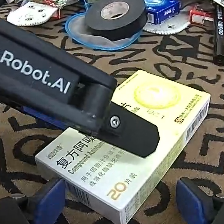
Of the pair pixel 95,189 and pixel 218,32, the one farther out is pixel 218,32.
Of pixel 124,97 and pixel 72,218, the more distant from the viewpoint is pixel 124,97.
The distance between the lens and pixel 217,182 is 6.5 in.
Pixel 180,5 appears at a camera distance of 14.4 in.
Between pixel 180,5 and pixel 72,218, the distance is 12.7 in.
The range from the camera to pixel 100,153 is 6.4 in.
